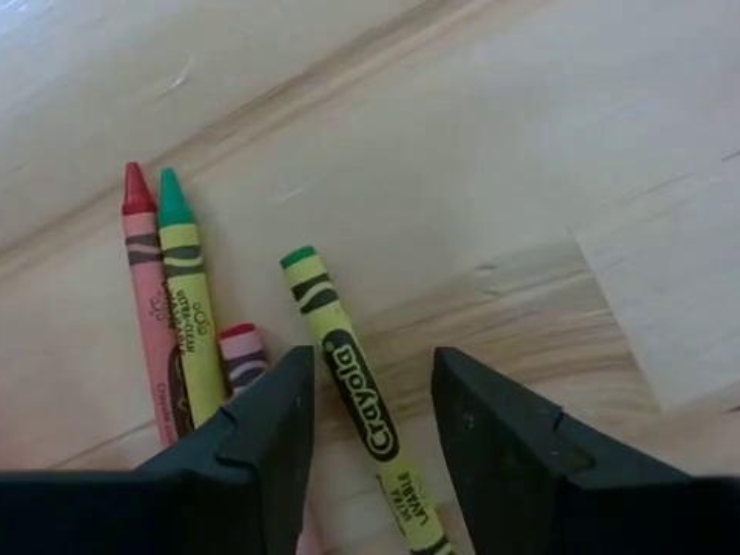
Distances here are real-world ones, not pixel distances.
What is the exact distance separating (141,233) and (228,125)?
3.2cm

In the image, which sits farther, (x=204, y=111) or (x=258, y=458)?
(x=204, y=111)

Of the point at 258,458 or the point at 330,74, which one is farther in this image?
the point at 330,74

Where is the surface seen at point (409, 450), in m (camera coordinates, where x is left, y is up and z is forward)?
(-0.008, -0.038, 0.110)

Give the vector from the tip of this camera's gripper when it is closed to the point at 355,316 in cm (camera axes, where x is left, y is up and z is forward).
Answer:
(0.5, 1.1, 0.2)

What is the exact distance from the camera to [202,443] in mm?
62

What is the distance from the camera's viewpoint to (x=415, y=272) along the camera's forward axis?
0.111m

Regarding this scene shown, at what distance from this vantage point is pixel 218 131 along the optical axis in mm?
114

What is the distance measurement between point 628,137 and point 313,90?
68 millimetres

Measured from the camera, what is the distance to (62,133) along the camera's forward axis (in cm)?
11.7

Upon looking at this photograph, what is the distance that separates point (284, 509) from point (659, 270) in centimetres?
8.8

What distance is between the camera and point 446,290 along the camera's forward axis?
110 millimetres

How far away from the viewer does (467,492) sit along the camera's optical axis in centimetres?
8.8

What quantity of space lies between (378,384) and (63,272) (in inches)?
3.21

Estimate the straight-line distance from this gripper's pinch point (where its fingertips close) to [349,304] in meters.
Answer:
0.015

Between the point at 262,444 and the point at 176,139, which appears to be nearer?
the point at 262,444

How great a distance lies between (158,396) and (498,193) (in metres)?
0.087

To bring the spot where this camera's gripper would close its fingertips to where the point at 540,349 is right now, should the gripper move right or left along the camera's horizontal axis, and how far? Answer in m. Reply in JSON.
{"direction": "right", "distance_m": 0.035}

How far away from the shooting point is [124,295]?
11.6 cm

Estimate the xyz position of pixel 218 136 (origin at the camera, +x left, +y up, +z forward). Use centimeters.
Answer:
(3.6, 3.3, 11.4)

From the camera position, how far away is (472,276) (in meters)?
0.110

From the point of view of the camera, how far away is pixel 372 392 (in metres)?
0.105

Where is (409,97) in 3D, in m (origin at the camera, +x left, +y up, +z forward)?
(-0.008, 0.039, 0.111)

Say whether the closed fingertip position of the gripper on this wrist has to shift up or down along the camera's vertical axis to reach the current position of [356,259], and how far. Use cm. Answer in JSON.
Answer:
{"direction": "up", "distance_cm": 2.4}
